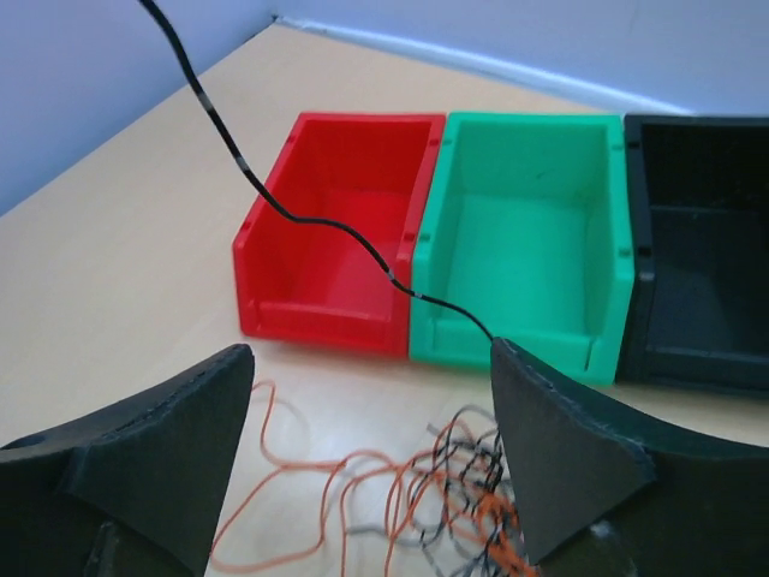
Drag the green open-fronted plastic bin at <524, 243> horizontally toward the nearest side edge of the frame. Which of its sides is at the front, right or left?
right
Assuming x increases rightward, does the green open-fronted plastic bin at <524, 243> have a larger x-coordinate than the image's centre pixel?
yes
